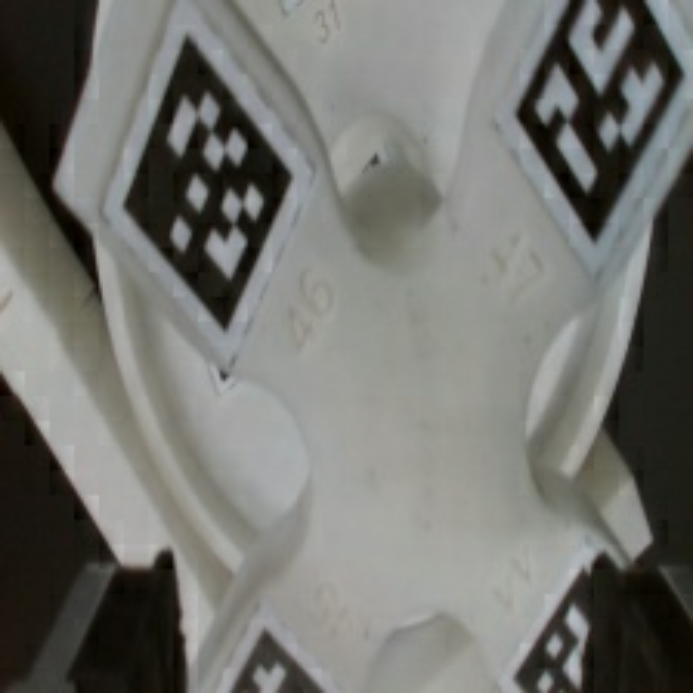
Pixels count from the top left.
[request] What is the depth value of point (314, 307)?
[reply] 84 mm.
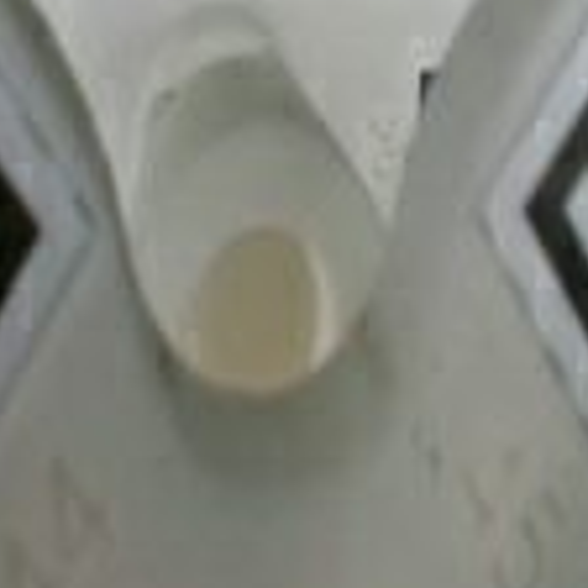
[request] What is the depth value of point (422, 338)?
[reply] 66 mm.
